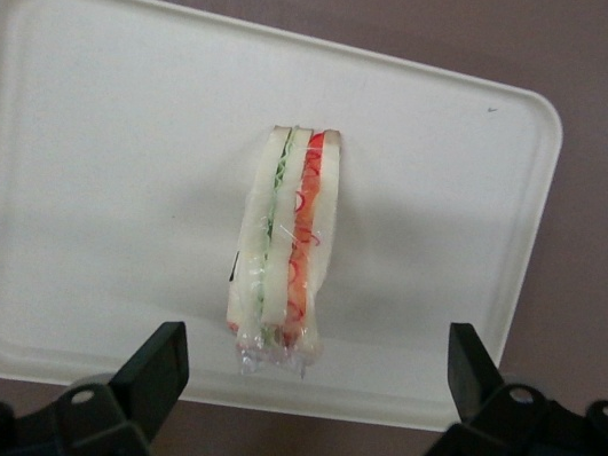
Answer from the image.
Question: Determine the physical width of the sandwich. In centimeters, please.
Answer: The width of the sandwich is 5.0cm.

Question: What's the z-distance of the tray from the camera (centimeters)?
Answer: The camera depth at the tray is 28.2cm.

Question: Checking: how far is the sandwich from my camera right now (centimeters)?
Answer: Along the camera's viewing axis, the sandwich is 23.2cm out.

